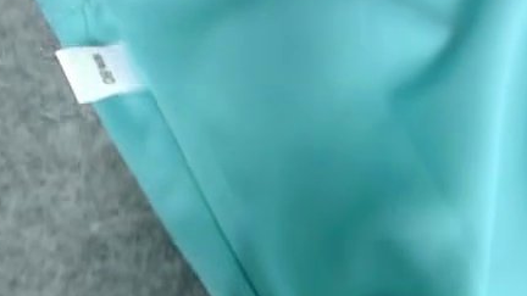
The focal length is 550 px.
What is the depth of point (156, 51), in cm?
14.1
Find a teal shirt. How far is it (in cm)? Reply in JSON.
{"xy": [371, 123], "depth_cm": 14.4}
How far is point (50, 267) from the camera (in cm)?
13.5
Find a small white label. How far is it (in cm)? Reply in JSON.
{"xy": [98, 71], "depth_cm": 13.9}
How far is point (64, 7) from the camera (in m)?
0.143
